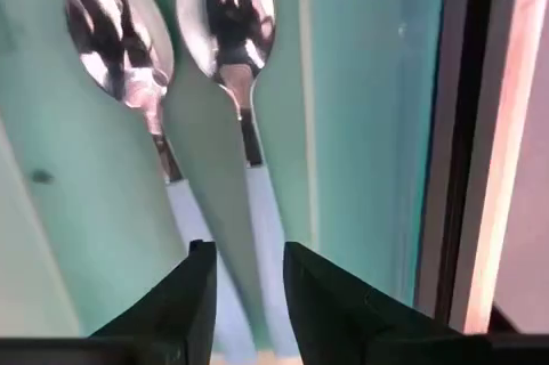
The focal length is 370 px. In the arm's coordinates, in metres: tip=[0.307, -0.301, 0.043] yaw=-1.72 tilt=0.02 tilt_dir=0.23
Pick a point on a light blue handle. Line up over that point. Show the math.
Light blue handle: pixel (268, 235)
Going straight down, the gripper lands at: (250, 214)
Error right in the image ≈ 0.008 m
Error up in the image ≈ -0.008 m
Image right, in the arm's axes = (cos(yaw), sin(yaw)) = (cos(-1.72), sin(-1.72)) = (-0.149, -0.989)
Image up, in the arm's axes = (-sin(yaw), cos(yaw)) = (0.989, -0.149)
Move = error right × image right + error up × image up = 0.008 × (-0.149, -0.989) + (-0.008) × (0.989, -0.149) = (-0.009, -0.007) m
Goal = tip + move = (0.307, -0.301) + (-0.009, -0.007) = (0.298, -0.308) m
Length of the move = √((-0.009)² + (-0.007)²) = 0.011 m
Lined up already (within 0.02 m)? 0.011 < 0.02, so yes
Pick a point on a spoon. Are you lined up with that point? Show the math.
Spoon: pixel (116, 27)
Going straight down, the gripper lands at: (250, 214)
Error right in the image ≈ -0.042 m
Error up in the image ≈ 0.065 m
Image right, in the arm's axes = (cos(yaw), sin(yaw)) = (cos(-1.72), sin(-1.72)) = (-0.149, -0.989)
Image up, in the arm's axes = (-sin(yaw), cos(yaw)) = (0.989, -0.149)
Move = error right × image right + error up × image up = -0.042 × (-0.149, -0.989) + 0.065 × (0.989, -0.149) = (0.071, 0.032) m
Goal = tip + move = (0.307, -0.301) + (0.071, 0.032) = (0.378, -0.269) m
Length of the move = √(0.071² + 0.032²) = 0.078 m
Lined up (within 0.02 m)? 0.078 ≥ 0.02, so no
